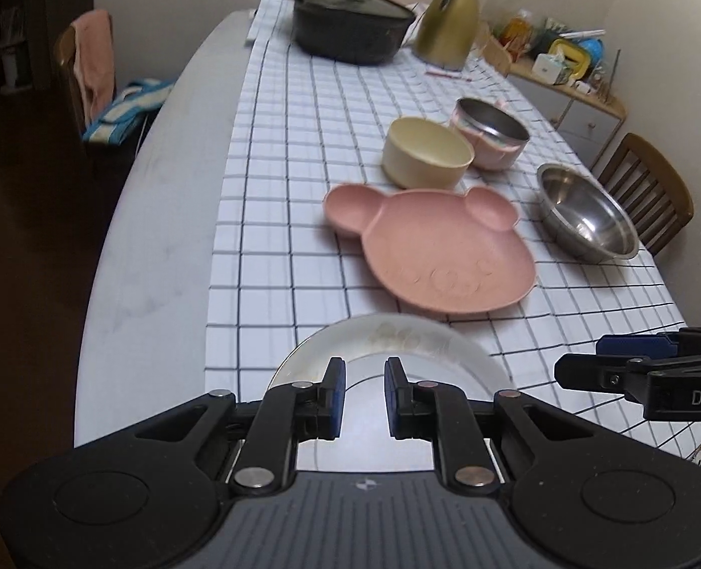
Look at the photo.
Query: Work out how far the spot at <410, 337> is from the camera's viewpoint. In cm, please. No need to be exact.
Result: Estimated at 29 centimeters.
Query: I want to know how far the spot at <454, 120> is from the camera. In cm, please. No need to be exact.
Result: Somewhere near 47 centimeters.
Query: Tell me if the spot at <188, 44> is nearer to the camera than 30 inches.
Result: no
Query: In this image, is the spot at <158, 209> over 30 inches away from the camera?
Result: no
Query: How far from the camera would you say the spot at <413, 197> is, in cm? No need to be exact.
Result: Roughly 39 centimeters from the viewpoint.
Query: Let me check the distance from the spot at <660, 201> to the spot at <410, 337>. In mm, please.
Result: About 1187 millimeters apart.
